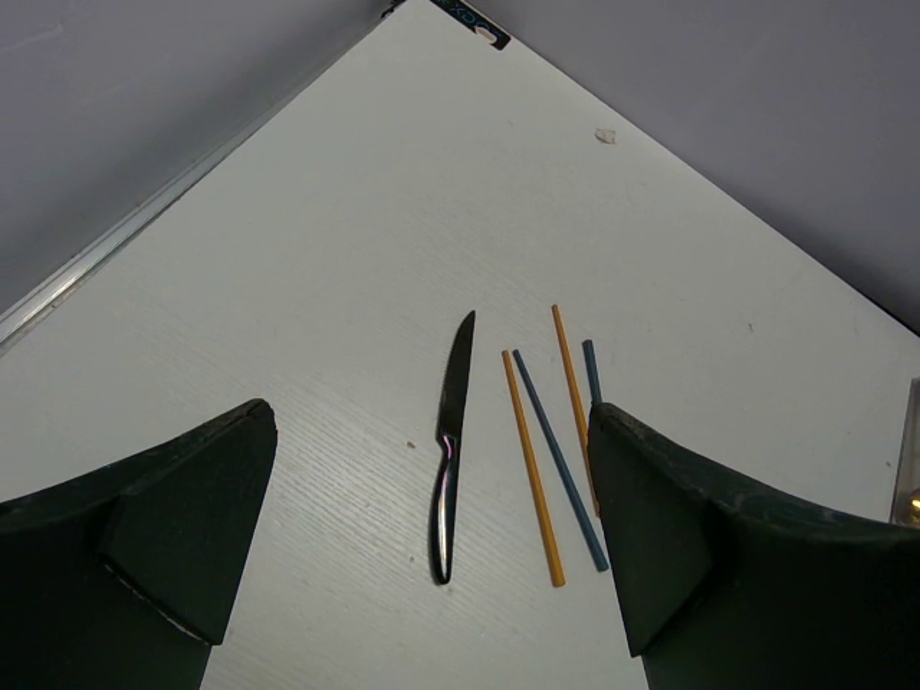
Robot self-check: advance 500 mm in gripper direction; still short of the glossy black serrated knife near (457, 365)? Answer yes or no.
no
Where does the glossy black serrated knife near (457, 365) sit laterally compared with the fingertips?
0.011 m right
